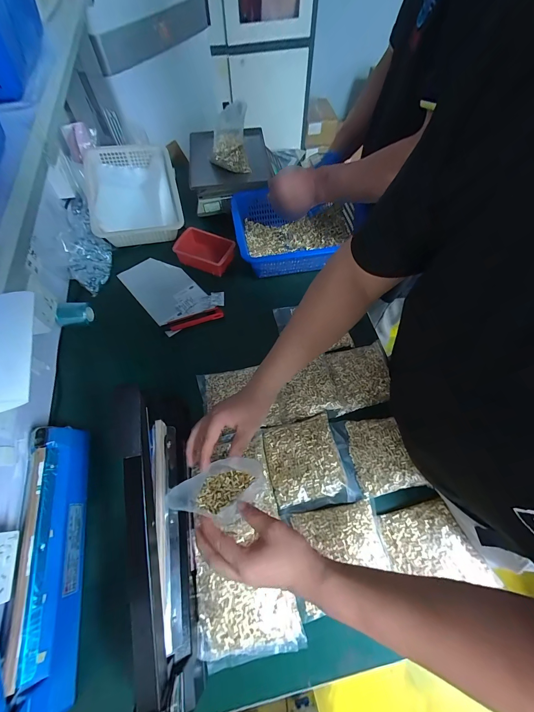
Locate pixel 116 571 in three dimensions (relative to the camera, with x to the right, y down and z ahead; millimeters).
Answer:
(-297, 426, 575)

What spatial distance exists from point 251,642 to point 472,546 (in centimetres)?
38.4

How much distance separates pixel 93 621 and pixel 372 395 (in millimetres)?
660

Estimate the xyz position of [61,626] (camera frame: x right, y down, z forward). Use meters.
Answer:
(-0.302, 0.398, 0.428)

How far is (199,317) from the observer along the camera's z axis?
2.346 feet

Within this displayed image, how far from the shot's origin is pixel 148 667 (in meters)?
0.494

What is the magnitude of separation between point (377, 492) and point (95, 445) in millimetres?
636

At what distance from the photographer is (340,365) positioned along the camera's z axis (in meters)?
0.654

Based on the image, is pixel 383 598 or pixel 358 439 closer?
pixel 383 598

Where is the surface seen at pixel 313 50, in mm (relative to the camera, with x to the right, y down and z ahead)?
(238, -1553, 1475)

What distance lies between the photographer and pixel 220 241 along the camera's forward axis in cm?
77.3

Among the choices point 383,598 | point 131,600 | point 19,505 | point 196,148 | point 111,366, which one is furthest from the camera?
point 196,148

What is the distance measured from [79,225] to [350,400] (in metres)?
0.866

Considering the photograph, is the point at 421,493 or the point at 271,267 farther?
the point at 271,267

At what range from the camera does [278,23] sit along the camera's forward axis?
55.78 inches

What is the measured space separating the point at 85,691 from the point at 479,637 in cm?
56.3

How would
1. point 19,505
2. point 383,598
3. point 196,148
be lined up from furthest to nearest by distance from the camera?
point 196,148
point 19,505
point 383,598

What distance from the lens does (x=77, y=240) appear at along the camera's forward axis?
77.2 centimetres

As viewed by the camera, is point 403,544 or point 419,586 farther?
point 403,544

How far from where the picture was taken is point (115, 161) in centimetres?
84.5

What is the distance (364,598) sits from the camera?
0.303 meters

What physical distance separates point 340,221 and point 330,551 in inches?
31.48

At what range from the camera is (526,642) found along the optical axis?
0.823 feet
